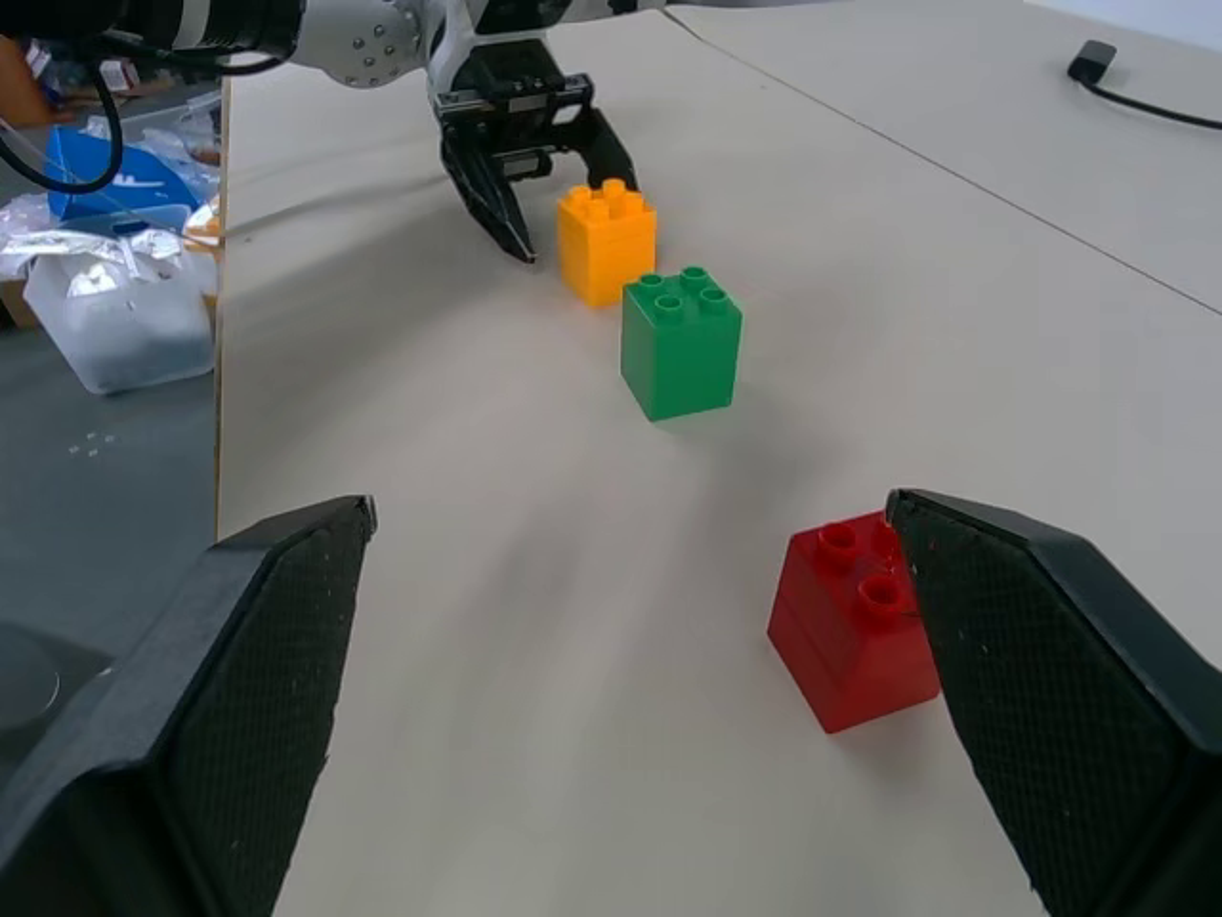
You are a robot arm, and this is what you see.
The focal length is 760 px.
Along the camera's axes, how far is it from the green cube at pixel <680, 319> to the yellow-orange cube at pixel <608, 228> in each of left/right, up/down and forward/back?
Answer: left: 0.9 inches; up: 1.8 inches; forward: 2.2 inches
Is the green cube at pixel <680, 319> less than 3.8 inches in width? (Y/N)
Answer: Y
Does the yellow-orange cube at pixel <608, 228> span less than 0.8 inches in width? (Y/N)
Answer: N
